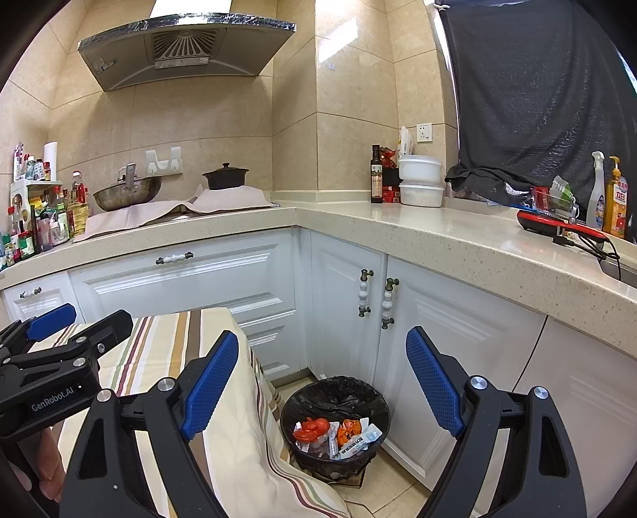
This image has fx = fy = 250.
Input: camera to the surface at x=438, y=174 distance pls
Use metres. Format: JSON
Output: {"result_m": 0.800}
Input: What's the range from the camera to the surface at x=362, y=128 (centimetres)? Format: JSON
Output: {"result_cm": 93.2}
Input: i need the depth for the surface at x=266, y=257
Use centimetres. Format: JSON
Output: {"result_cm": 79.7}
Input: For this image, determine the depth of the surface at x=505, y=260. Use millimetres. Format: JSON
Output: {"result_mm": 252}
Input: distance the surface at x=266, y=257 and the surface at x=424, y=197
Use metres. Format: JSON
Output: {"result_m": 0.599}
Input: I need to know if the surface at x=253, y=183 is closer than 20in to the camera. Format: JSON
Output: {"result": false}
